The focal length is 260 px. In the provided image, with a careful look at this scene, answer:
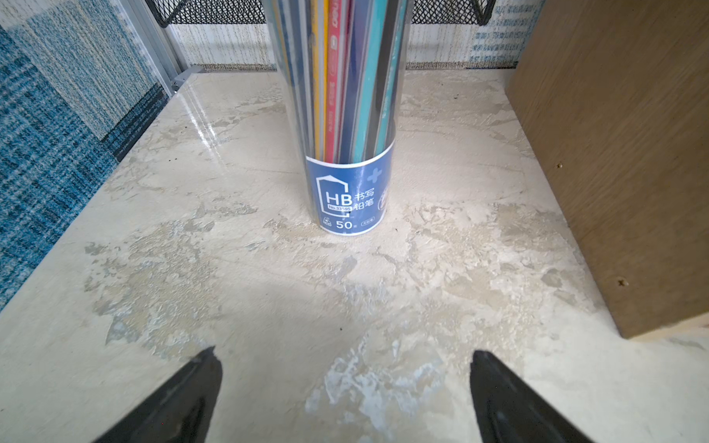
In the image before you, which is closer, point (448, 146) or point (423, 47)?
point (448, 146)

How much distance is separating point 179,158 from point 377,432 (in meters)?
0.289

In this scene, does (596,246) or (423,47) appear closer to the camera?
(596,246)

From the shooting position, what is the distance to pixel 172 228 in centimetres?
21.7

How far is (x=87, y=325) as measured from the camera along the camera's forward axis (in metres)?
0.174

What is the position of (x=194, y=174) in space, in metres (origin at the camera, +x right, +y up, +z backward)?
(-0.159, 0.043, -0.255)

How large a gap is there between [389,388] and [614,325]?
0.474ft

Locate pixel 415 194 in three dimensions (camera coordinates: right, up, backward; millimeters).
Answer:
(53, 23, -231)

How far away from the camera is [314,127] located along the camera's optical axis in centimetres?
13.8

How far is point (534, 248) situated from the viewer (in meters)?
0.198

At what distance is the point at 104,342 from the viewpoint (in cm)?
16.7

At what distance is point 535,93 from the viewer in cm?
25.2

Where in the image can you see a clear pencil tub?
(350, 191)

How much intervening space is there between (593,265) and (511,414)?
161mm

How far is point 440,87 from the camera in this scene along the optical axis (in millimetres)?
332

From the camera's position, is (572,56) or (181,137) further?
(181,137)

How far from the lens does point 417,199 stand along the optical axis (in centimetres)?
22.8

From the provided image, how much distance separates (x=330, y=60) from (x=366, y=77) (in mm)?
17
